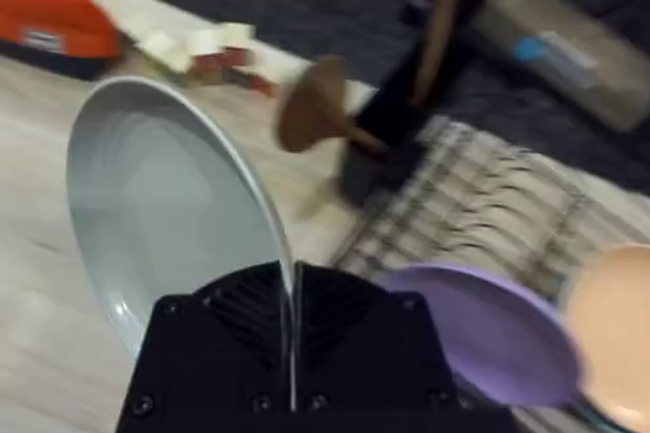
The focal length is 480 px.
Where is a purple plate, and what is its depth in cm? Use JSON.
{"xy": [497, 330], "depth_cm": 39.9}
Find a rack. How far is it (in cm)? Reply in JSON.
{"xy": [478, 211], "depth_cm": 53.8}
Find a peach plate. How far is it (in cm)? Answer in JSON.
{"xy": [637, 336], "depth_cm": 46.3}
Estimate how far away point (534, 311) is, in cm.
35.2
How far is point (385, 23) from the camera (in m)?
1.666
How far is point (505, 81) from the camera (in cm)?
168.3
